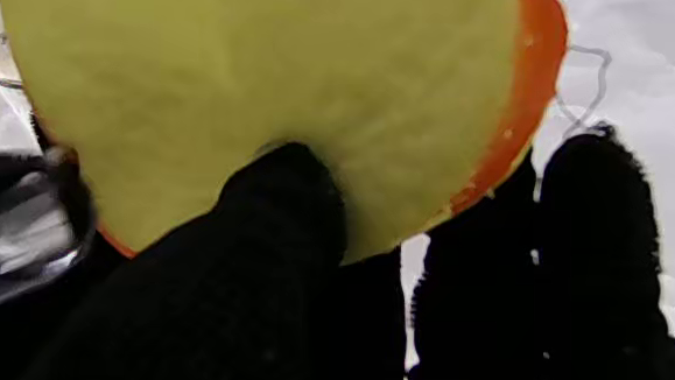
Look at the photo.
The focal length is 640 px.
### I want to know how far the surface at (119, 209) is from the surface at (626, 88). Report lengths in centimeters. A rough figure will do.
They're about 72 cm apart.

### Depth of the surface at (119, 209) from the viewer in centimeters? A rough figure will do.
The depth is 12 cm.

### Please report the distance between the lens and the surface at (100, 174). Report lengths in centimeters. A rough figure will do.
12 cm from the camera.

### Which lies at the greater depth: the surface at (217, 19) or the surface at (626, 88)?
I'd go with the surface at (626, 88).

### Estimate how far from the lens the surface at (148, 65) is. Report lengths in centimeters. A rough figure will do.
The surface at (148, 65) sits about 11 cm away.

